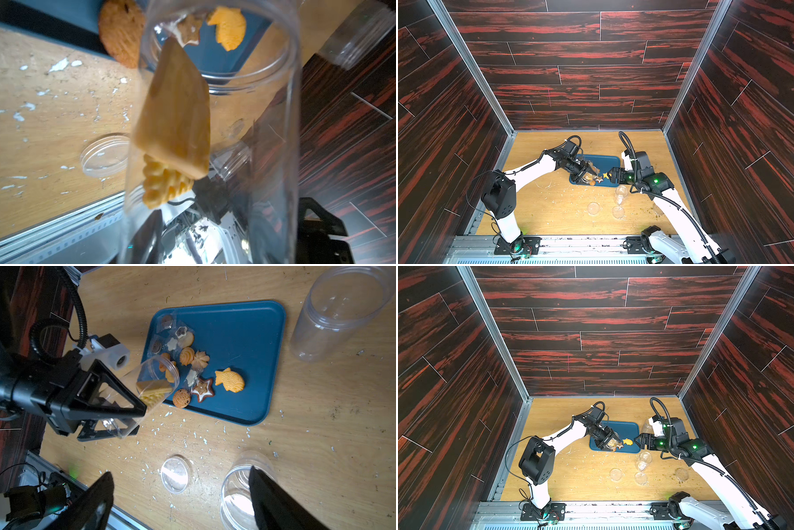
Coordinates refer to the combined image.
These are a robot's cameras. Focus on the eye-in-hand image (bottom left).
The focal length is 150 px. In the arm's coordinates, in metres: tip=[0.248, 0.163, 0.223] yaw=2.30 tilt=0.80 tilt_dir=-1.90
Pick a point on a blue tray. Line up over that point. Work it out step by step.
Blue tray: pixel (254, 351)
Where the gripper would land: (233, 445)
Gap right in the image ~ 0.050 m
Gap up in the image ~ 0.164 m
Image right, in the arm's axes = (cos(yaw), sin(yaw)) = (cos(2.30), sin(2.30)) = (-0.666, 0.746)
Image up, in the arm's axes = (-sin(yaw), cos(yaw)) = (-0.746, -0.666)
Move = gap right * image right + gap up * image up = 0.050 * (-0.666, 0.746) + 0.164 * (-0.746, -0.666) = (-0.156, -0.072) m
Goal = tip + move = (0.248, 0.163) + (-0.156, -0.072) = (0.092, 0.091) m
Distance to move = sqrt((-0.156)**2 + (-0.072)**2) = 0.172 m
Lined up to begin with (within 0.02 m)? 0.172 >= 0.02, so no
